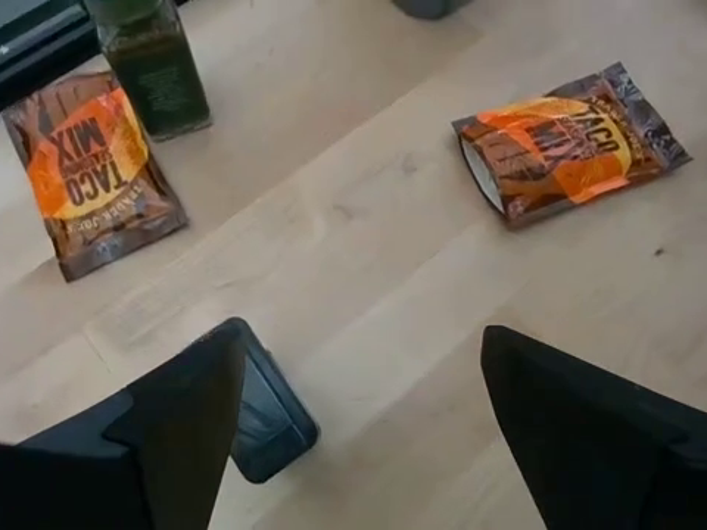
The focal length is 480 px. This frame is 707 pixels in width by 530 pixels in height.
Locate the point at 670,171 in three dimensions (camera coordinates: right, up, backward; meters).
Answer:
(0.196, 0.058, -0.312)

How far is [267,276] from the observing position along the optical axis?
274 mm

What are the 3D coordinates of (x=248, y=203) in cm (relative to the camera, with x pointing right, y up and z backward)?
(-6.5, 3.7, -28.8)

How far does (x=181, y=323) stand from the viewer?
262 millimetres

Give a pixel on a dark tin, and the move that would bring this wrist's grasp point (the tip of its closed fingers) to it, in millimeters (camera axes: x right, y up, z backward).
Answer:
(267, 424), offset (-32, -38, -60)

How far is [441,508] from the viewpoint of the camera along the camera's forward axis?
0.240 m

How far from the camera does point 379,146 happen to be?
12.05 inches

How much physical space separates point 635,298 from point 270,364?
219 millimetres

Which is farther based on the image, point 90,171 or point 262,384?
point 90,171

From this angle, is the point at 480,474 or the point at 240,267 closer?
the point at 480,474

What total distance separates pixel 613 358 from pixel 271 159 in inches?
8.95

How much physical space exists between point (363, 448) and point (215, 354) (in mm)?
181

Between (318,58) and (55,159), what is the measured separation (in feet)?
0.599

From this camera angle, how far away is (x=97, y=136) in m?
0.282

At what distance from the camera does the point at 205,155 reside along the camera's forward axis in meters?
0.297

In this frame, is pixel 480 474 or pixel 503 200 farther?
pixel 503 200

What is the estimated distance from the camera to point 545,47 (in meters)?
0.339

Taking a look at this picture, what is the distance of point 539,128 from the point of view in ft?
0.983
